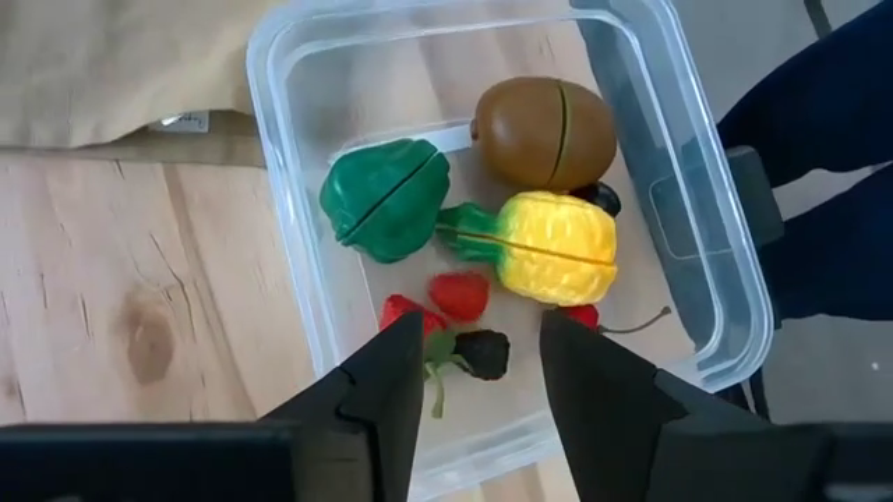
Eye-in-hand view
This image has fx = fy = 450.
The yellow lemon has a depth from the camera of seven inches.
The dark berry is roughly one inch across.
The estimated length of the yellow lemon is three inches.
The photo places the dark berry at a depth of eight inches.
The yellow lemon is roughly two inches across.
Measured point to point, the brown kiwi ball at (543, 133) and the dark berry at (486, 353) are four inches apart.
